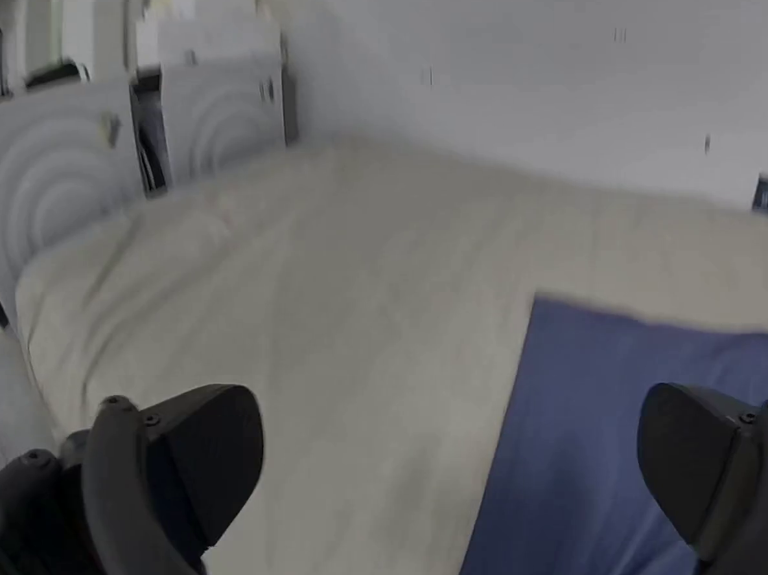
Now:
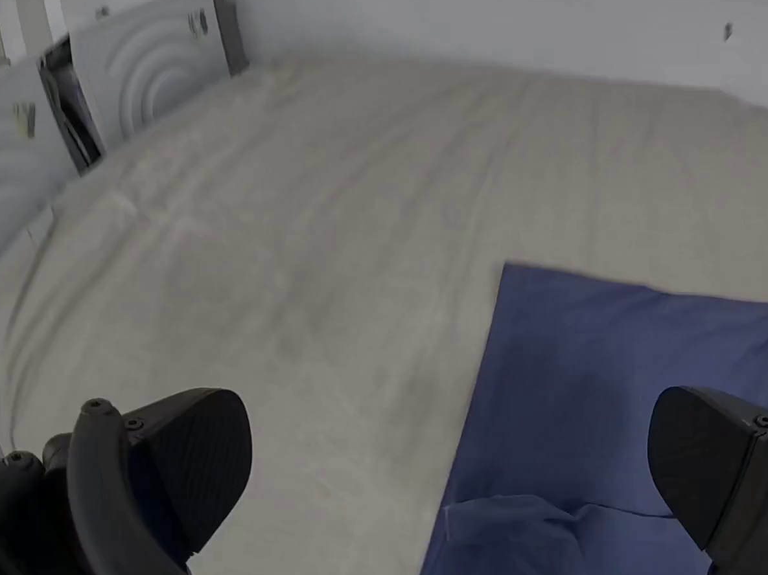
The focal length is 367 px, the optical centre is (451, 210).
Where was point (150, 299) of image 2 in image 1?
[264, 293]
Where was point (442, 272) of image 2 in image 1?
[494, 295]
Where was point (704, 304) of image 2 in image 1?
[666, 324]
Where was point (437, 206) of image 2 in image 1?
[486, 258]
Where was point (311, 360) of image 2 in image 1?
[410, 337]
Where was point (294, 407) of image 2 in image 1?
[401, 363]
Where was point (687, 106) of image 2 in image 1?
[669, 205]
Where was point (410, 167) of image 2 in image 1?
[464, 233]
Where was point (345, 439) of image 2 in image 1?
[439, 381]
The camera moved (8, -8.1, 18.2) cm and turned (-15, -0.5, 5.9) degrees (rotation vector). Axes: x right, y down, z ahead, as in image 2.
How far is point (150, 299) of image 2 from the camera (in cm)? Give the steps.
In image 1: (264, 293)
Lens distortion: too large to triangulate
Estimated depth ≈ 31.3 cm
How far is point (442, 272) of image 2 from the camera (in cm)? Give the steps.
In image 1: (494, 295)
Lens distortion: small
With the camera's turn undone = (494, 295) rotated by (15, 0.5, -5.9) degrees = (500, 193)
Parallax in y = 193 − 272 = -79 px
Pixels from centre = 193 − 210 = -17 px
Depth = (focal length × move down − pixels from centre × move ahead) / parallax = (367 × (-8.1) − (-17) × 18.2) / (-79) = (-2972.7 − (-309.4)) / (-79) = -2663.3 / (-79) = 33.7 cm
